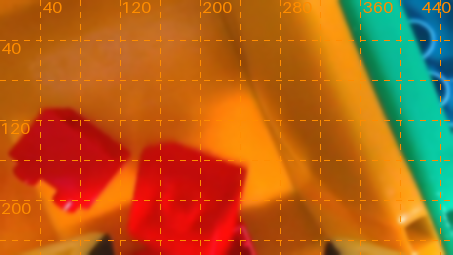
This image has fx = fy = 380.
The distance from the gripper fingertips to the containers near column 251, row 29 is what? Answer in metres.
about 0.073 m
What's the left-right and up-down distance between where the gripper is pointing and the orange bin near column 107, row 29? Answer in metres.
0.045 m left, then 0.038 m up
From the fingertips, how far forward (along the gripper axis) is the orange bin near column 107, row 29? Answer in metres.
about 0.082 m
